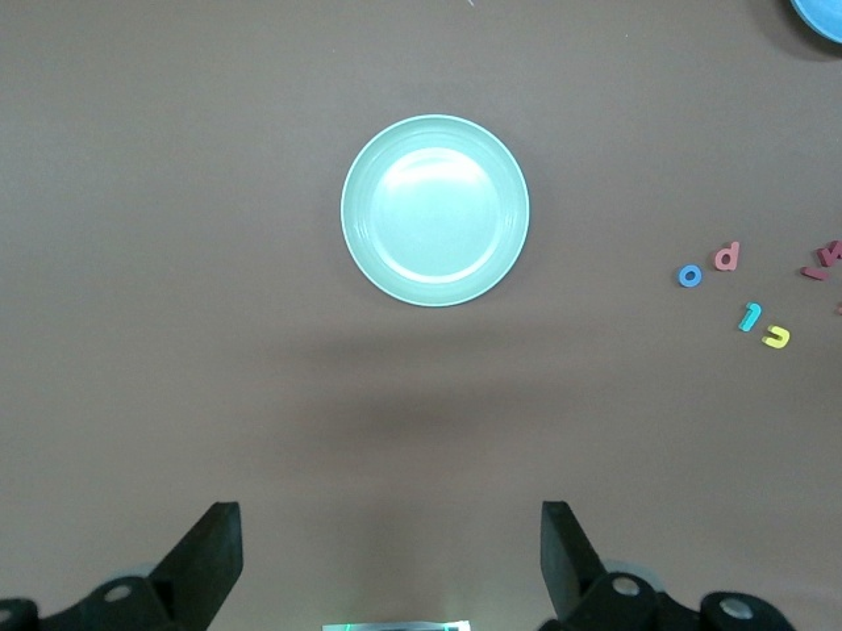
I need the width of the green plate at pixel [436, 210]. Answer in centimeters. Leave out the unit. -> 19.9
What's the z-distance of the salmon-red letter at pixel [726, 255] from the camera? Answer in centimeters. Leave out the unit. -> 56.5
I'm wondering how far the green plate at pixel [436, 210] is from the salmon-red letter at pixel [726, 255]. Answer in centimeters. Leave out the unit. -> 32.9
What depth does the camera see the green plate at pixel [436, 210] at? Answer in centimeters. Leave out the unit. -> 55.4
